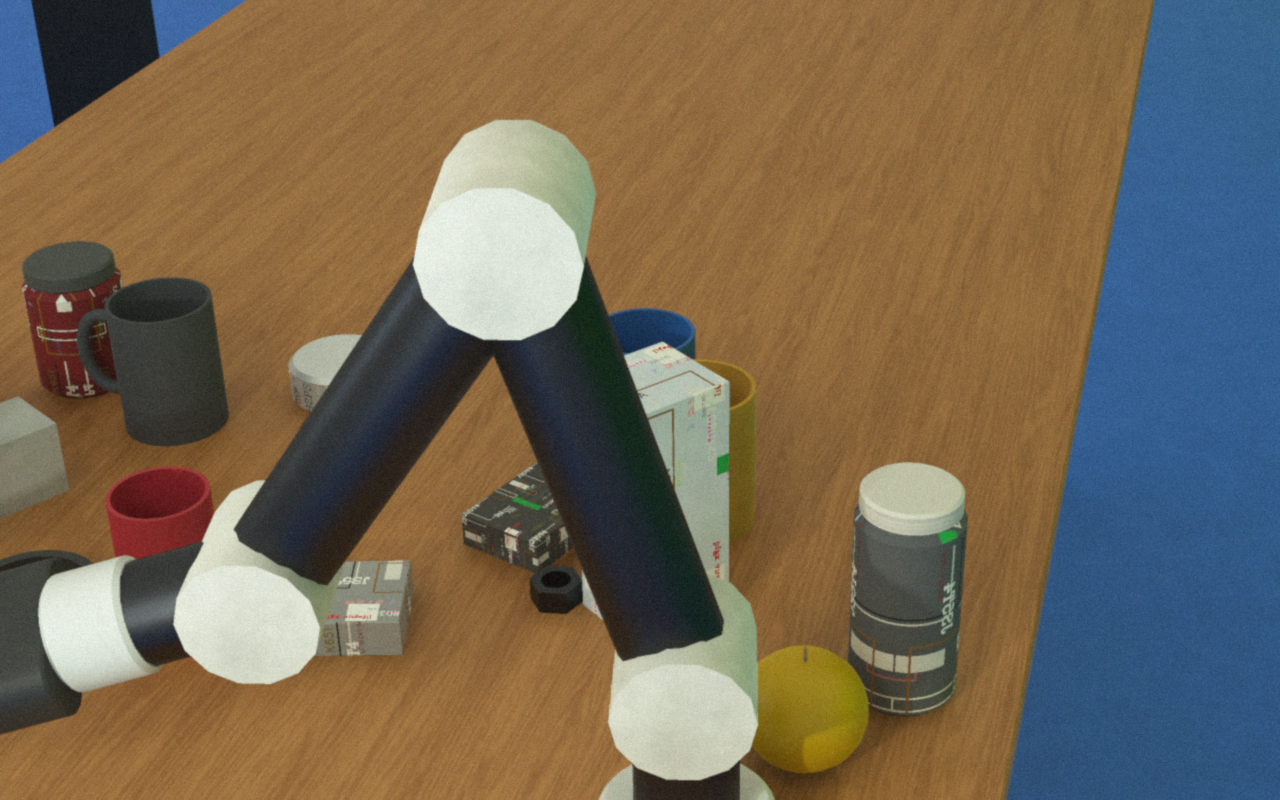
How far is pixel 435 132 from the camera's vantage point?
2.076 meters

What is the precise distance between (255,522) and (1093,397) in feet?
8.044

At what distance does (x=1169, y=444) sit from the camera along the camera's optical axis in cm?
310.3

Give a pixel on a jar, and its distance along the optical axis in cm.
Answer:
[61, 309], 152.3 cm

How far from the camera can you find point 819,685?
1112 millimetres

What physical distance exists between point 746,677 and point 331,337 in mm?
695

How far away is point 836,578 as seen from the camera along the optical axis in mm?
1323

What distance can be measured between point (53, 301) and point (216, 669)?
60.2 cm

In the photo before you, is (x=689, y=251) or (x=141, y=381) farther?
(x=689, y=251)

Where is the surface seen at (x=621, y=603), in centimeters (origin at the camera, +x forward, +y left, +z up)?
(97.2, 0.9, -10.4)

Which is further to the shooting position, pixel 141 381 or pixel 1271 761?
pixel 1271 761

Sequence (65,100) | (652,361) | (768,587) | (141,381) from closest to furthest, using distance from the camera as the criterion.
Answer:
(652,361) → (768,587) → (141,381) → (65,100)

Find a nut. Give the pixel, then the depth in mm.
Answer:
[556, 589], 1289 mm

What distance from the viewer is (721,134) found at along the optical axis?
6.738 ft

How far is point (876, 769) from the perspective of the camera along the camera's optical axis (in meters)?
1.148

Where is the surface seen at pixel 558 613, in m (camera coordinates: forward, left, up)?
(1.293, 0.055, -0.145)

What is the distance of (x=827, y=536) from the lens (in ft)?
4.492

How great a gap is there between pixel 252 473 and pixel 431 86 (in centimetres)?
85.4

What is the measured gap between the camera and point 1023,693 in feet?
3.974
